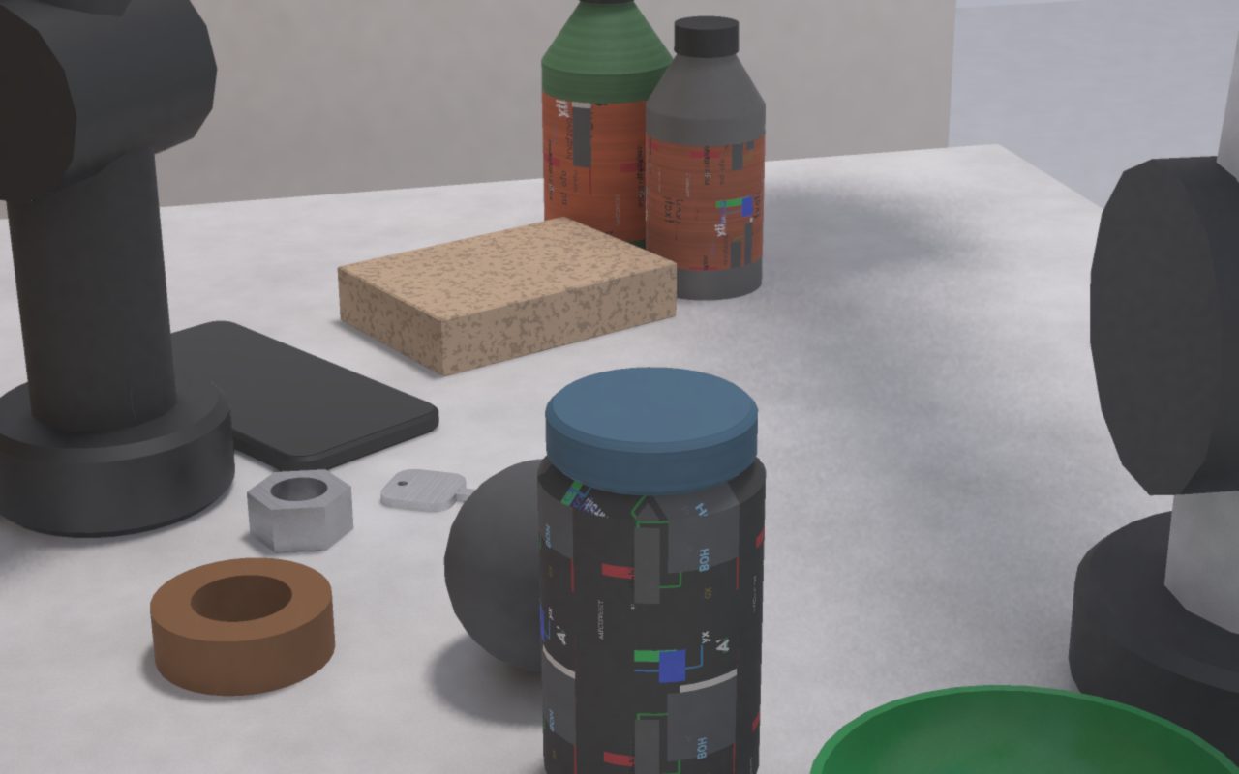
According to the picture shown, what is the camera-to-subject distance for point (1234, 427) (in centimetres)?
55.3

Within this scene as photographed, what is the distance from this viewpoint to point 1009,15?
5517mm

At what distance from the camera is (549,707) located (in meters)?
0.576

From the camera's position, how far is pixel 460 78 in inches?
48.79

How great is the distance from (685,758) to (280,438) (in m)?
0.297

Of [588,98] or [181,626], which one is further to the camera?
[588,98]

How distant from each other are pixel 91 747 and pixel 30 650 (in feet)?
0.221

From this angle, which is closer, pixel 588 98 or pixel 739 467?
pixel 739 467

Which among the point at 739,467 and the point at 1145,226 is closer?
the point at 739,467

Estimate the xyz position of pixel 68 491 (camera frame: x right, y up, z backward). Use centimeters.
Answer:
(-19.5, -3.7, -73.3)

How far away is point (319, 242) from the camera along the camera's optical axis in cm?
106.2

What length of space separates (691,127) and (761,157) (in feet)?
0.135

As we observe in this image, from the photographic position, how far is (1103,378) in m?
0.628

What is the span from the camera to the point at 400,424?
81.9 centimetres

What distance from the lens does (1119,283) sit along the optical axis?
61.1cm

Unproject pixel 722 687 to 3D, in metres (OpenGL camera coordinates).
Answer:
(0.028, -0.081, -0.559)

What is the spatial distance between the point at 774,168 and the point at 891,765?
661 millimetres
